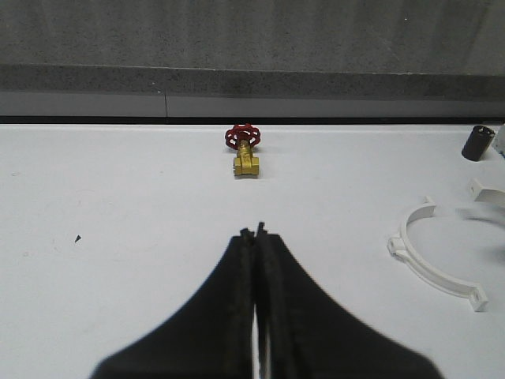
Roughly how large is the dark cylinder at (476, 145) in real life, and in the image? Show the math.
Real size: about 5.2 cm
Edge pixels: (469, 159), (486, 127)
Size in the image = sqrt((486 - 469)^2 + (159 - 127)^2) = 36 px
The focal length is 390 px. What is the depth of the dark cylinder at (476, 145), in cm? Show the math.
Distance = focal length * real size / size in the image = 390 * 5.2 / 36 = 56.3 cm
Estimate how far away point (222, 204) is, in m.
0.489
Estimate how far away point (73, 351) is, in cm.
33.5
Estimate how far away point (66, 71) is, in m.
0.542
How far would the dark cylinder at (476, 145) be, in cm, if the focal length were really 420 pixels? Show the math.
Distance = focal length * real size / size in the image = 420 * 5.2 / 36 = 60.7 cm
